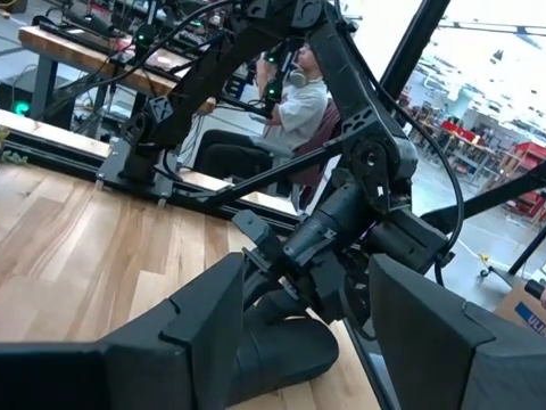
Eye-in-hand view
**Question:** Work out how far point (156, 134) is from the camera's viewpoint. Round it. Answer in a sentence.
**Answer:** In this image, the depth of point (156, 134) is roughly 63 centimeters.

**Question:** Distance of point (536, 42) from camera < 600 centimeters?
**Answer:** yes

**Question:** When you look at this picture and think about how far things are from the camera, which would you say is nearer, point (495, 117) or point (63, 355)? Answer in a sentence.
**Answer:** In the comparison between point (495, 117) and point (63, 355), the closer to the camera is point (63, 355).

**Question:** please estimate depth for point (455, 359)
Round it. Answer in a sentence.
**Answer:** From where the picture was taken, point (455, 359) is about 6 centimeters away.

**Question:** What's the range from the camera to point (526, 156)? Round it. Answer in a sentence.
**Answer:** The depth of point (526, 156) is 455 centimeters.

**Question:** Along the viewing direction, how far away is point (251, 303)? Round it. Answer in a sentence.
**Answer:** The range from the camera to point (251, 303) is 39 centimeters.

